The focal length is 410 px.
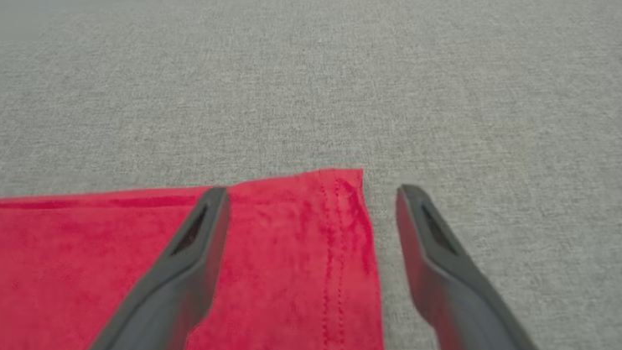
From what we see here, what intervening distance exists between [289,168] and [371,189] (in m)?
0.04

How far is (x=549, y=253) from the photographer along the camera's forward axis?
0.15m

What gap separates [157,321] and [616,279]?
5.80 inches

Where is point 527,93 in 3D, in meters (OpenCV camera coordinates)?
(0.105, -0.039, 0.199)

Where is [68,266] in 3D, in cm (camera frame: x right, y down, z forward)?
(-8.7, 3.3, 14.7)

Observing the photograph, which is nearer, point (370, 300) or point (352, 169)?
point (370, 300)

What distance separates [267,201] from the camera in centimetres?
15.9

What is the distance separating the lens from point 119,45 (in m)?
0.25

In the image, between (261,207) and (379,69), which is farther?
(379,69)

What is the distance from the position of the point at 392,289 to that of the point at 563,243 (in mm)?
65

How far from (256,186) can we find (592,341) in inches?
4.89

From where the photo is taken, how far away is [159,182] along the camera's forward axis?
0.17m

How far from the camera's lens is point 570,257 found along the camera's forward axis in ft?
0.48

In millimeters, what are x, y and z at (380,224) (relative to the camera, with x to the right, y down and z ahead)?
(25, 18, 155)

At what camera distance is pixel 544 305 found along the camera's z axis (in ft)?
0.44

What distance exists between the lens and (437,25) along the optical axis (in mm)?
243

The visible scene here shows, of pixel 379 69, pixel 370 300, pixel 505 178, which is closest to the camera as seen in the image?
pixel 370 300

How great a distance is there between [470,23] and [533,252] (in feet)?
0.50

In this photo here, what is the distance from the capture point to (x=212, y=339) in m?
0.13

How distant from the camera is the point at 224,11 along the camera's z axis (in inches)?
10.78

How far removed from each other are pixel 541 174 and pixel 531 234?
0.101 ft

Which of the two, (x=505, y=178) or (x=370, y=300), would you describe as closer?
(x=370, y=300)

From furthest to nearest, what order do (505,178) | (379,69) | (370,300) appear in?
(379,69), (505,178), (370,300)
